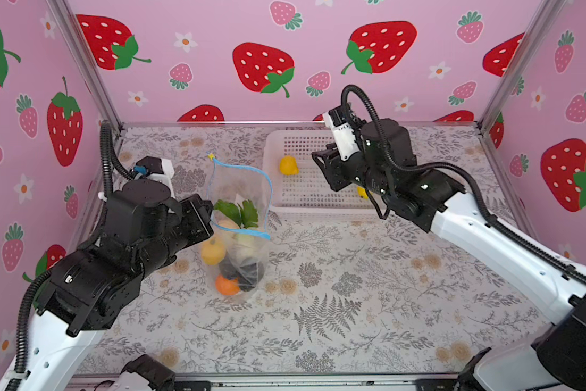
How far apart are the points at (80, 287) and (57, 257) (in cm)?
65.2
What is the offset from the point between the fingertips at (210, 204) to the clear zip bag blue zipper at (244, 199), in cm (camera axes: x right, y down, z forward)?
4.3, 0.8, 18.3
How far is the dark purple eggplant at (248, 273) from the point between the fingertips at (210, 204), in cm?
21.6
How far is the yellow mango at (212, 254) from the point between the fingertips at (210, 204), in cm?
22.6
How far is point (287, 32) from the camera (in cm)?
103.4
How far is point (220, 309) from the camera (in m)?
0.876
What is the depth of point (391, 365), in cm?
80.1
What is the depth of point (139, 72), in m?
1.116
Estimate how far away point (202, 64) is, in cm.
111.3
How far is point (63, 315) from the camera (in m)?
0.409
